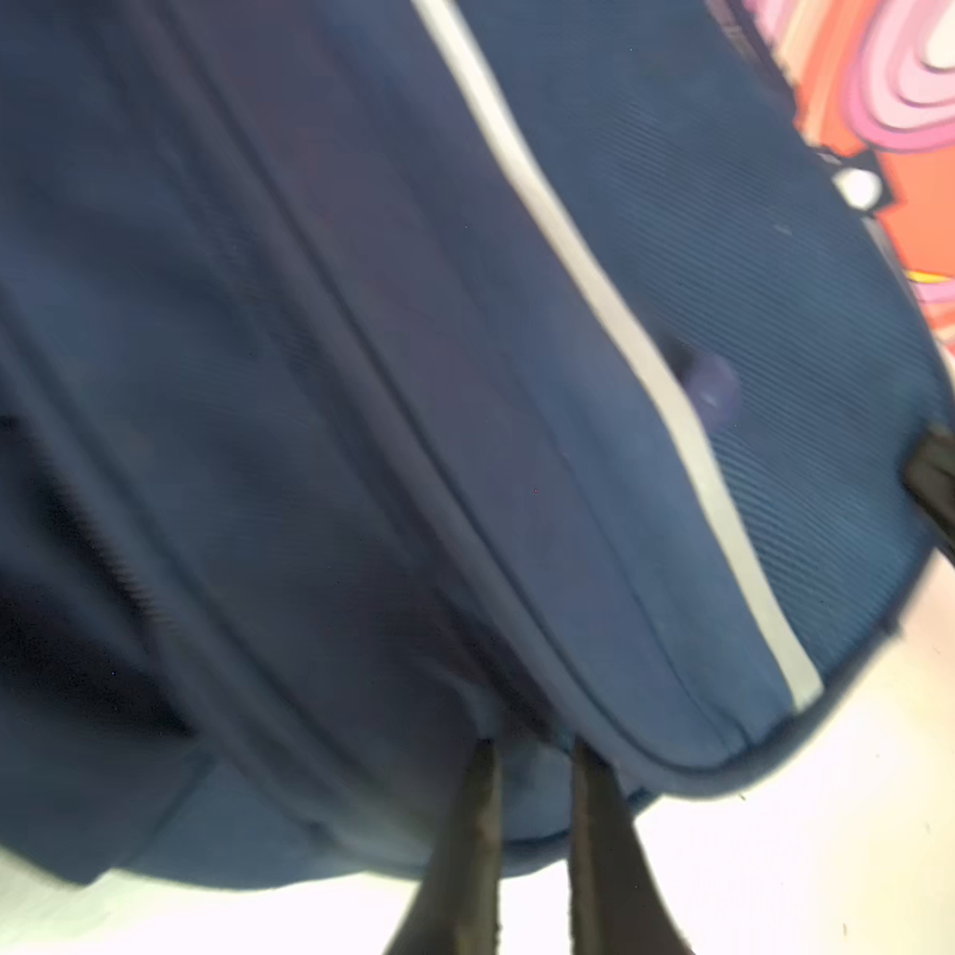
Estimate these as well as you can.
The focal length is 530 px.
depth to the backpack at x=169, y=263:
7.4 centimeters.
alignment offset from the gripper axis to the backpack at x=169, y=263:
Left by 4.7 centimeters and up by 7.9 centimeters.
